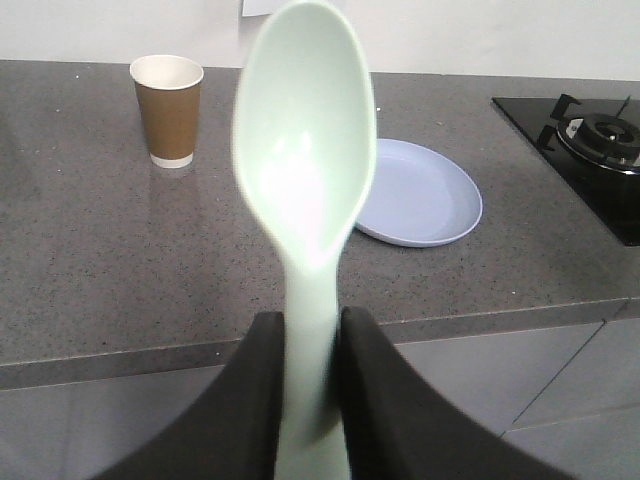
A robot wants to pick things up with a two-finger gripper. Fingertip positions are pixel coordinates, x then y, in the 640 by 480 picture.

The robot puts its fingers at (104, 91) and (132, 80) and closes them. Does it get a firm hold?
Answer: No

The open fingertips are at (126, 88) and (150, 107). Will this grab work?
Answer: No

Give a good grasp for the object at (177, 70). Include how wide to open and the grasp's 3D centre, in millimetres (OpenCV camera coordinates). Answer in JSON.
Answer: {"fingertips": [[137, 107], [208, 98]], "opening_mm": 90, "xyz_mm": [-171, -150, 624]}

